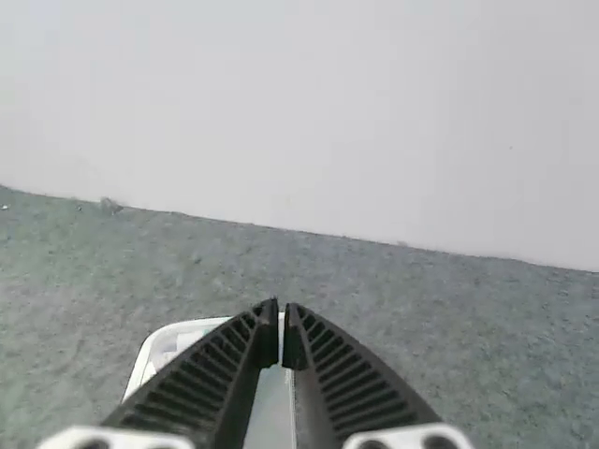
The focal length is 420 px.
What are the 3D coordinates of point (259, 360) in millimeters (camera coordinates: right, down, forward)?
(-14, 38, 118)

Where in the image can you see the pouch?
[164, 343]

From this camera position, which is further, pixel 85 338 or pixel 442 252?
pixel 442 252

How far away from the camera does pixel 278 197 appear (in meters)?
0.502

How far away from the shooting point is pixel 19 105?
1.725ft

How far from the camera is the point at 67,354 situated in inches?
14.00

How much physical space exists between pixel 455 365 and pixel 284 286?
173mm

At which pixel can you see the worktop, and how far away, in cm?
(486, 318), 39.3 cm

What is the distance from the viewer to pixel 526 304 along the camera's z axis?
0.409m

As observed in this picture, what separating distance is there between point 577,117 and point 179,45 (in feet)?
1.276

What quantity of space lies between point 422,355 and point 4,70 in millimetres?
569

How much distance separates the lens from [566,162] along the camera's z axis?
402 millimetres

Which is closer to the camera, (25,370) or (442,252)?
(25,370)

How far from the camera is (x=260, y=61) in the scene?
16.73 inches

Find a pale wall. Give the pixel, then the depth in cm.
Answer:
(299, 103), 43.8 cm

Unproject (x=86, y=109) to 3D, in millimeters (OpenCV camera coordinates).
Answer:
(-264, -137, 505)

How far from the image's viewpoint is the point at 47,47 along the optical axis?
475mm

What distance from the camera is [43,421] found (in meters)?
0.303

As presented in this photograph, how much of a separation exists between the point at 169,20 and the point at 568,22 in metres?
0.361
